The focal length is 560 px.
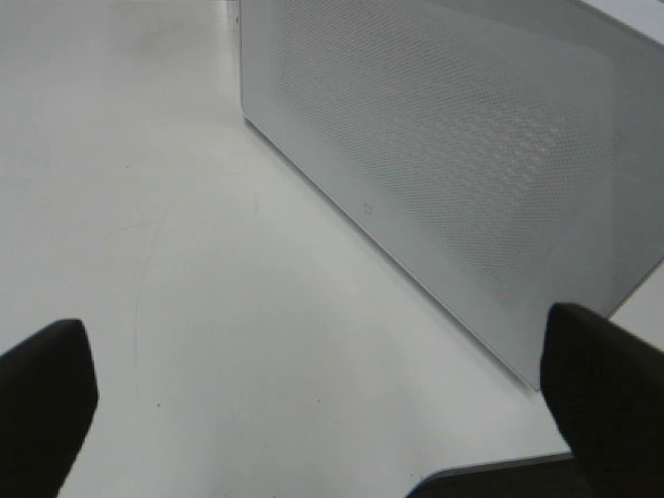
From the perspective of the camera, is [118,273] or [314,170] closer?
[118,273]

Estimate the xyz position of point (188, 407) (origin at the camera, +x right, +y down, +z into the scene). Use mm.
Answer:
(-92, 102, 365)

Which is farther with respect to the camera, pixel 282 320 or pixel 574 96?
pixel 282 320

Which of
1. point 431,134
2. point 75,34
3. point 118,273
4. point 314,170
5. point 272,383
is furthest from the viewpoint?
point 75,34

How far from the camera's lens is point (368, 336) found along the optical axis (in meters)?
0.409

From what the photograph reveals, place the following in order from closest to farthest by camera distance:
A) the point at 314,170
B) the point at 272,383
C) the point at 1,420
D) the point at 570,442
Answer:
the point at 1,420 → the point at 570,442 → the point at 272,383 → the point at 314,170

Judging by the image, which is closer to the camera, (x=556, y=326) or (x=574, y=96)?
(x=556, y=326)

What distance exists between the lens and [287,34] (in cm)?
40.7

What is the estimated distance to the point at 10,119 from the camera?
50.5 centimetres

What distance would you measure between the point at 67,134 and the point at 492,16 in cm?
39.3

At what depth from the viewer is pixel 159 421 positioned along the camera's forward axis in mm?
358

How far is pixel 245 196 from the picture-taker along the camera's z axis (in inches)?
18.78

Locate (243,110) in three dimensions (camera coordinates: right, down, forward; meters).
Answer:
(-0.083, -0.130, 0.521)

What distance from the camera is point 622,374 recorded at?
3.79 inches

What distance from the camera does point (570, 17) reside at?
235mm

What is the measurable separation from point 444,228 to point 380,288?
3.37 inches

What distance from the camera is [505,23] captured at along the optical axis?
0.261 meters

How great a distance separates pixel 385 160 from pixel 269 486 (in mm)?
220

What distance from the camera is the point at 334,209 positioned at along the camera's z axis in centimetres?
47.9

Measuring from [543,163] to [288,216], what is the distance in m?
0.234

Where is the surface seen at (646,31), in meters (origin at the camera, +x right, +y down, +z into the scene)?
(0.120, -0.084, 0.215)

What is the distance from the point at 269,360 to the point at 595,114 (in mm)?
253

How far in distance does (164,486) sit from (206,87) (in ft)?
1.231
